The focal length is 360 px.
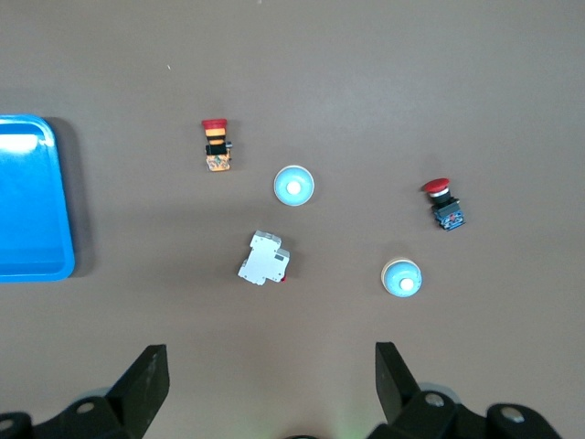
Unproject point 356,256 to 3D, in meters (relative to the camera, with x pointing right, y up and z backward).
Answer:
(0.105, -0.060, -0.595)

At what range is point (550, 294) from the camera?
0.603 m

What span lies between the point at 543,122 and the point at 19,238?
87.2 cm

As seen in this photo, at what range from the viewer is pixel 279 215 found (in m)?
0.582

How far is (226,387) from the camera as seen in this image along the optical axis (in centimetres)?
64.9

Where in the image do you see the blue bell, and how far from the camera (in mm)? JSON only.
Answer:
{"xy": [294, 185], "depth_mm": 530}

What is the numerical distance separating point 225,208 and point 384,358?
47.7cm

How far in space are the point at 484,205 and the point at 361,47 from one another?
1.045 feet

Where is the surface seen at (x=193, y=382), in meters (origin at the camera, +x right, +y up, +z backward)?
(-0.186, -0.298, -0.648)

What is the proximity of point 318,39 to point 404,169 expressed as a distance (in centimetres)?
23.8

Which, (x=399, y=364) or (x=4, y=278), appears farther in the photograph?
(x=4, y=278)

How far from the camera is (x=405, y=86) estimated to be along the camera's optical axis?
53.7 centimetres

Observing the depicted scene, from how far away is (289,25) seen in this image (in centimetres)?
52.2

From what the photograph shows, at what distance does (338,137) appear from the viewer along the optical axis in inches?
21.86

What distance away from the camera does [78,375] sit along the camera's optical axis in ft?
2.127

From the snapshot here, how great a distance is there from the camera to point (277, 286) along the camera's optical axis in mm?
608

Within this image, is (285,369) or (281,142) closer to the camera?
(281,142)

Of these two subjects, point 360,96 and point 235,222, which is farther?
point 235,222
